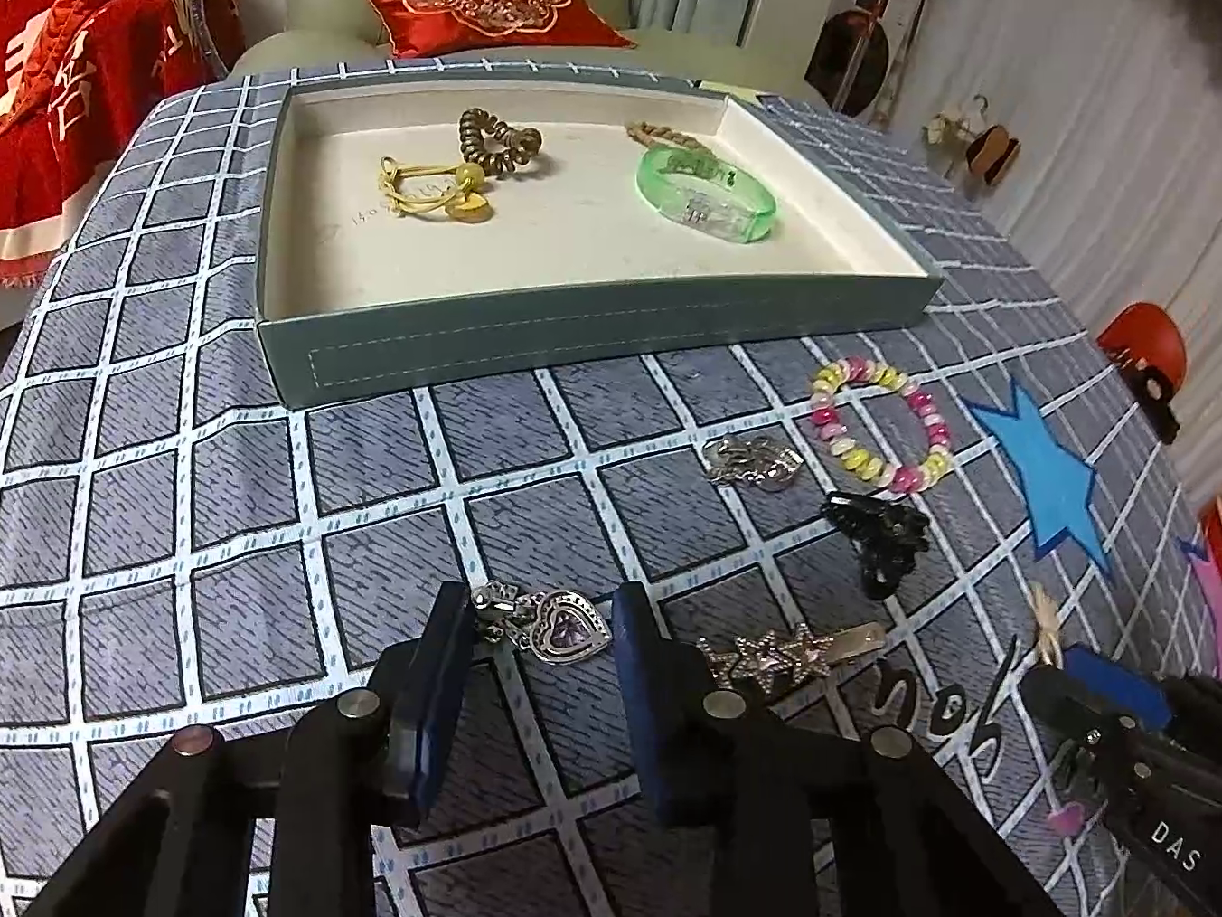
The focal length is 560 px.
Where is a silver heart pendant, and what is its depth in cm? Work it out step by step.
Position in the image: (569, 630)
Endpoints: (562, 591), (574, 662)
Size in pixels = √((574 - 562)² + (662 - 591)²) = 72 px
Physical size ≈ 1.8 cm
Distance = focal length × physical size / size in pixels = 560 × 1.8 / 72 = 14.0 cm
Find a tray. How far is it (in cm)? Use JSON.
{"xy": [363, 316], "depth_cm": 13.6}
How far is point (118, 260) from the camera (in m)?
0.18
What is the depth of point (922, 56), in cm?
147.7
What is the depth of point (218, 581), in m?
0.12
